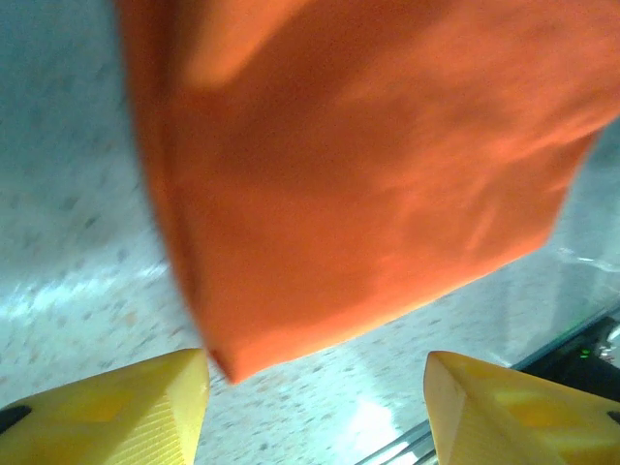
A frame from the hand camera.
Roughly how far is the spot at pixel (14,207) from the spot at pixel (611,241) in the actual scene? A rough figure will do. Just about 45 centimetres.
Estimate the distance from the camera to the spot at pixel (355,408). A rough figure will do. Looks like 23 centimetres.
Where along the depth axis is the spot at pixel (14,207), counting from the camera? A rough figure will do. Depth: 10 centimetres.
